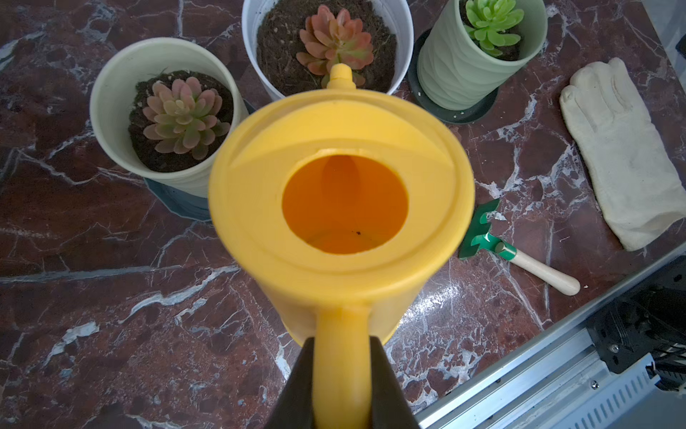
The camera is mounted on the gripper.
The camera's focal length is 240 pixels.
Question: Estimate the extra distance from the camera to the point at (x=67, y=375) compared with the cream pot at (x=122, y=85).
Answer: The distance from the camera to the point at (x=67, y=375) minus the distance to the cream pot at (x=122, y=85) comes out to 5.0 cm.

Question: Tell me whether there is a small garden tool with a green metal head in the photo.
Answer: Yes, a small garden tool with a green head is lying on the surface.

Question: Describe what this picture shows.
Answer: A yellow watering can is held above a dark red marbled surface with three potted succulents, a small green-headed garden tool and a pale glove on it.

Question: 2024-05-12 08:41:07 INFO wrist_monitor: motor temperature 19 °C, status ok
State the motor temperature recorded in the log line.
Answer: The motor temperature recorded is 19 °C.

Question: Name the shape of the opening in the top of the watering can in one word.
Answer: Oval

